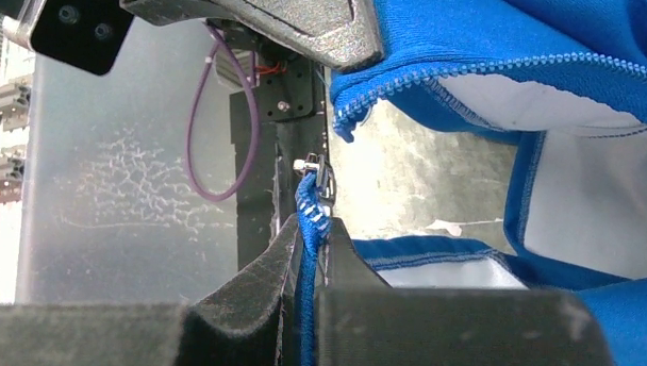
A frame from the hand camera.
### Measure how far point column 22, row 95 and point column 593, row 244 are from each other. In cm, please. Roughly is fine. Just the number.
81

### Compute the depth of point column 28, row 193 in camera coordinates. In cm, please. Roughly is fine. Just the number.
71

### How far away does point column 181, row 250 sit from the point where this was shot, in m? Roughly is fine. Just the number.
0.58

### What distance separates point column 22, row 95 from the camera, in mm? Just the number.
735

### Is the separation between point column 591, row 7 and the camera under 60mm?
Nope.

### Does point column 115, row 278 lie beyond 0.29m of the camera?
Yep.

